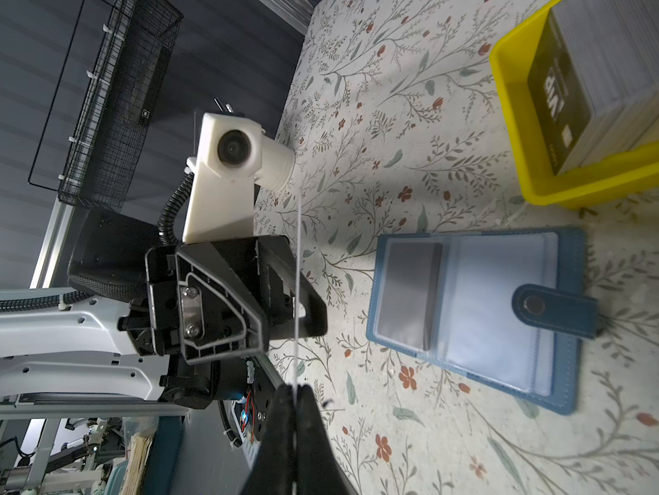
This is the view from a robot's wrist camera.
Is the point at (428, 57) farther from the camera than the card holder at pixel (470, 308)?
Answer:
Yes.
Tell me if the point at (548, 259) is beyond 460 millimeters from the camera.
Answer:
No.
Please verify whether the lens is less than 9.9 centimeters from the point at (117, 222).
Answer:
No.
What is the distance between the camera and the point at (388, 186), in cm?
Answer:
~33.1 centimeters.
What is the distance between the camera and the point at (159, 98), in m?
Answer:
~0.570 meters.
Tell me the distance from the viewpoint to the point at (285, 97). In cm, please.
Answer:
~73.8 centimeters.
